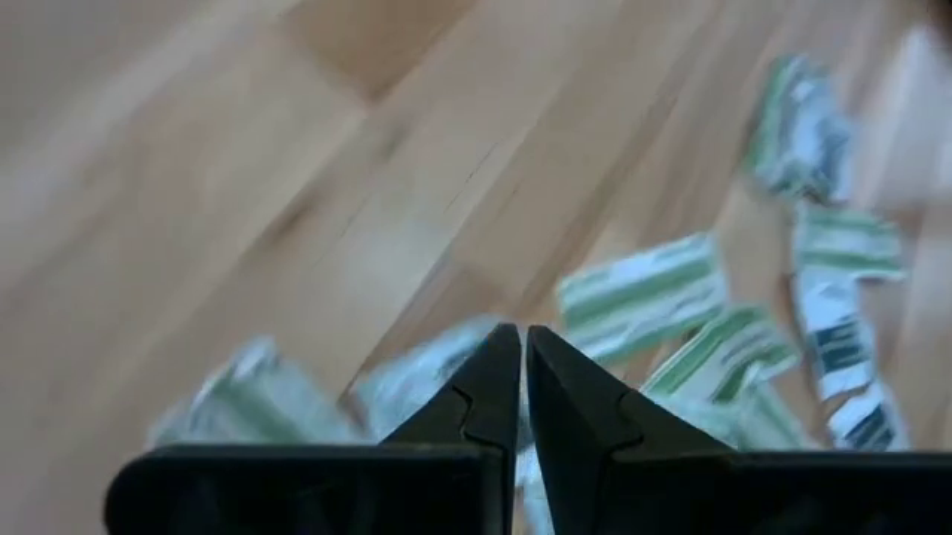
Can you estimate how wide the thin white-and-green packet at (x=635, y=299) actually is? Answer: I'd say 3.4 cm.
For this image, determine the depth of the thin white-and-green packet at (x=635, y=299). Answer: Approximately 17.8 cm.
